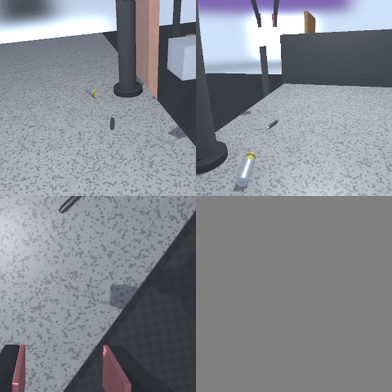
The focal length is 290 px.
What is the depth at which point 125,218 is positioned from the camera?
1.400 ft

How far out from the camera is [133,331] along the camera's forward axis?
1188 millimetres

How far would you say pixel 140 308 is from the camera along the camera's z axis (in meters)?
1.172

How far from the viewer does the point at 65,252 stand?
1.387 feet
